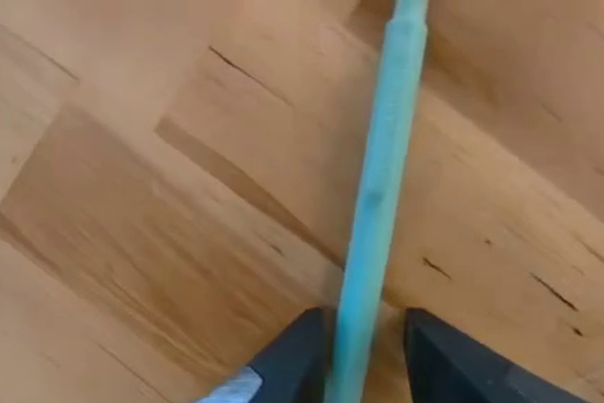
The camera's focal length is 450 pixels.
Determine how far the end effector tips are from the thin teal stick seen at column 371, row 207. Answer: 1.2 in
